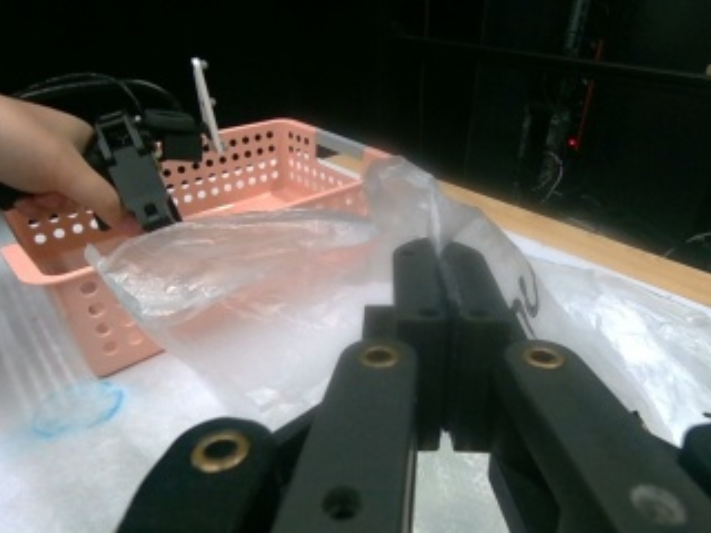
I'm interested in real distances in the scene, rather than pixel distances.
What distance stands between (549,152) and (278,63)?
3.681ft

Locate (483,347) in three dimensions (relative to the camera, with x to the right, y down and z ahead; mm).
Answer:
(21, 13, 78)

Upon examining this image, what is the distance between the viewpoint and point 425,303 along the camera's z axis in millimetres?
85

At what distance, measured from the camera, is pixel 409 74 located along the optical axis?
1.43 m

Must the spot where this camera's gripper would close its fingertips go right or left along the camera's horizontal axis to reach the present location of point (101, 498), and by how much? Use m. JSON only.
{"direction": "left", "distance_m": 0.145}

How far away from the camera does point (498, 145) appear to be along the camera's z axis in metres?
1.63

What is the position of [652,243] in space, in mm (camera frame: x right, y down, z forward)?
(1049, -83, 1622)

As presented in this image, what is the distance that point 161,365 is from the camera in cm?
33.6

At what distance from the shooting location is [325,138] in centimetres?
50.5

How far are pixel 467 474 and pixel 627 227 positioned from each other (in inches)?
69.43

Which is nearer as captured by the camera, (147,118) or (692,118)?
(147,118)

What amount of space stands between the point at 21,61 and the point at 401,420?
3.436ft

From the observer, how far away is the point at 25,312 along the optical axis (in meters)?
0.39

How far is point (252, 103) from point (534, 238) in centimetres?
93.4

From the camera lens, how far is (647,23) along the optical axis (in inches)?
61.21

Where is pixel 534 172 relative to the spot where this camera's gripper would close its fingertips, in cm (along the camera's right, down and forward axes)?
(69.5, -38.2, 175.8)

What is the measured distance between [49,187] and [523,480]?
1.237 feet

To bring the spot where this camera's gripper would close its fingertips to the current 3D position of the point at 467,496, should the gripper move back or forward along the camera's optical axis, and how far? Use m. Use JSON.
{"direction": "forward", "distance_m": 0.127}

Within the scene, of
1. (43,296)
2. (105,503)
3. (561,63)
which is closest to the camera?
(105,503)

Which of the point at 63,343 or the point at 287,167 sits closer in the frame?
the point at 63,343

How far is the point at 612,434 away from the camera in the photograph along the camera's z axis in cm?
5.3

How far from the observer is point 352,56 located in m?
1.38

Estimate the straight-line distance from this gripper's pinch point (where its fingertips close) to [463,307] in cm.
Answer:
3.1

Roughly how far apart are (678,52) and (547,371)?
1909 millimetres

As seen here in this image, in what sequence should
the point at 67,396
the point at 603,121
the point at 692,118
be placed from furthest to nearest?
the point at 603,121 → the point at 692,118 → the point at 67,396

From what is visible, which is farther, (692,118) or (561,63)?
(692,118)

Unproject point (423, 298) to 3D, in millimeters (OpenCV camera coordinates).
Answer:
(12, 6, 86)
